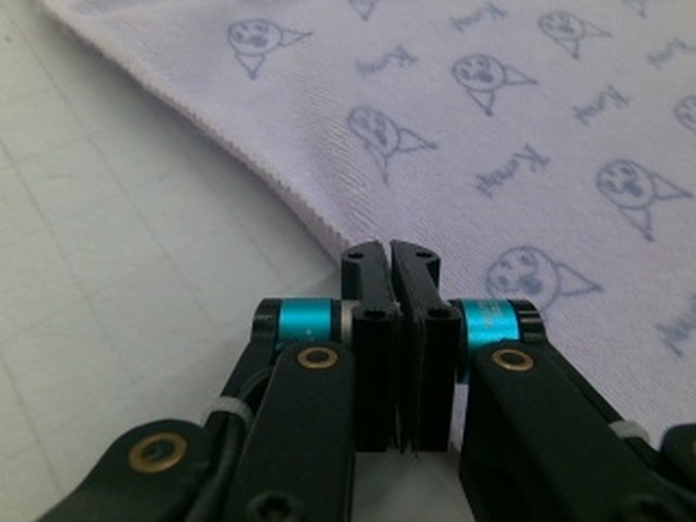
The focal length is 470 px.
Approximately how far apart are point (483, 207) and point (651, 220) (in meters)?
0.053

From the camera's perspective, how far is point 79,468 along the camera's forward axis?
89mm

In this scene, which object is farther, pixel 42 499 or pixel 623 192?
pixel 623 192

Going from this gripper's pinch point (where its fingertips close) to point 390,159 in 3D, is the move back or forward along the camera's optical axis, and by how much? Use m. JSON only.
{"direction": "forward", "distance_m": 0.029}

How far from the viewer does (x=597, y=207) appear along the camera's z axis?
5.66 inches

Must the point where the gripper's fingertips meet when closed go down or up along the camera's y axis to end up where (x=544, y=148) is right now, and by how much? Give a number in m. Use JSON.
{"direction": "up", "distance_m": 0.044}

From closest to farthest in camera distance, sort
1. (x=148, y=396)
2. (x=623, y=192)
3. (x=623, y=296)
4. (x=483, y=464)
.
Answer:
(x=483, y=464)
(x=148, y=396)
(x=623, y=296)
(x=623, y=192)

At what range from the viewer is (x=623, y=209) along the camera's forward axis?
0.145m

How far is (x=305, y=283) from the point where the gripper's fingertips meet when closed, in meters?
0.018

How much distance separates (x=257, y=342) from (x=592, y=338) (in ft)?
0.288

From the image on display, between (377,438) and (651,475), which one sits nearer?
(651,475)

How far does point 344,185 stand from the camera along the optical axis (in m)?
0.134

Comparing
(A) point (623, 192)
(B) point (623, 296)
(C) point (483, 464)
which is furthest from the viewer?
(A) point (623, 192)

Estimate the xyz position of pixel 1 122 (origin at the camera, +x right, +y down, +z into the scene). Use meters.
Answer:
(-0.098, -0.039, 0.130)

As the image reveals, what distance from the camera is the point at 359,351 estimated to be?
7.6cm

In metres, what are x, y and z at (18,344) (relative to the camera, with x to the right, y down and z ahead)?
(-0.071, 0.018, 0.099)

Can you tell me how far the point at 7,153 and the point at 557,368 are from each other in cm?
14.2

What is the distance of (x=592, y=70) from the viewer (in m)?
0.182

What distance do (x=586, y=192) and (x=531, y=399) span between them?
0.344ft

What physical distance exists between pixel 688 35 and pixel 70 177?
24.8 centimetres

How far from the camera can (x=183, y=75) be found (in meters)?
0.150

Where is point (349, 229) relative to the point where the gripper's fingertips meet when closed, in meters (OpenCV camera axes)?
(-0.007, -0.015, 0.001)

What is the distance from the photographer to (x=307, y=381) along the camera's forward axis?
64 millimetres

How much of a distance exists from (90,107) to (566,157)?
0.486ft

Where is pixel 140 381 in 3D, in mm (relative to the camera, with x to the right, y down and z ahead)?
(-44, 26, 99)

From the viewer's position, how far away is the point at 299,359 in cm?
6.8

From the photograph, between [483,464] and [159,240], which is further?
[159,240]
